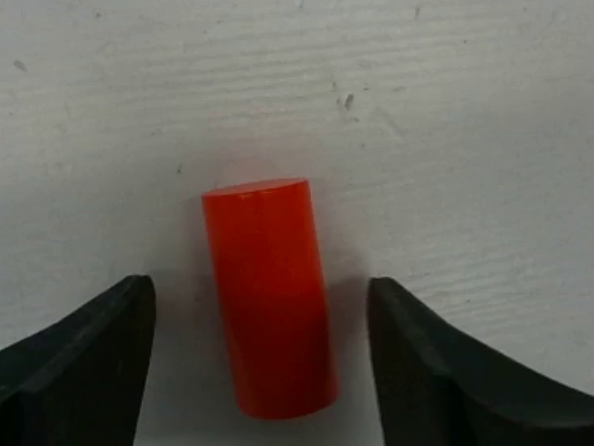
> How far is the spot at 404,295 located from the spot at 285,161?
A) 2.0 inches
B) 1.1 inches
A
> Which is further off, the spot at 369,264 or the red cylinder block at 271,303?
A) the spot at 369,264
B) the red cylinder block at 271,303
A
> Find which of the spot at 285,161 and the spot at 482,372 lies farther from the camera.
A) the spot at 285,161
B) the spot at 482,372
A
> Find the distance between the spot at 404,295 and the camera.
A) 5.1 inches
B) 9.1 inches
A
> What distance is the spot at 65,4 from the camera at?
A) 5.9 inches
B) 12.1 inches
A
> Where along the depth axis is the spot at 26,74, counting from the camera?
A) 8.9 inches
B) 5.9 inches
B
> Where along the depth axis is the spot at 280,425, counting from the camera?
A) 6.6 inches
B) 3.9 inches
A
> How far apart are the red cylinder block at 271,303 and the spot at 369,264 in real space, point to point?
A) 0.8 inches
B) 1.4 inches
B
